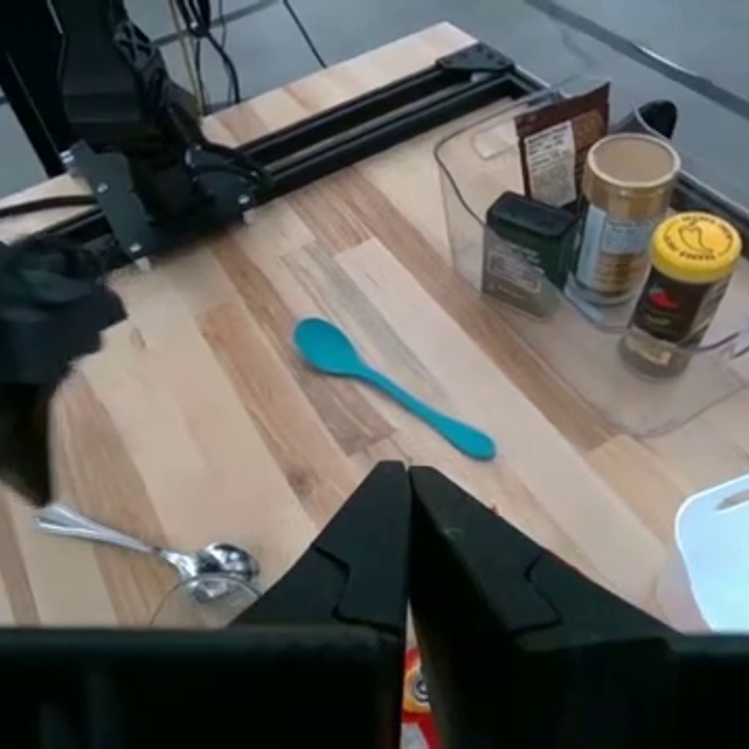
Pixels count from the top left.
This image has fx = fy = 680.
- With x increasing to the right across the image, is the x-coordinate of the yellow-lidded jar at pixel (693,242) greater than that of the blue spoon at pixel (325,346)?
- yes
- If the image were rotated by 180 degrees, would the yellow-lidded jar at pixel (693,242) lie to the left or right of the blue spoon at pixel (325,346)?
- left
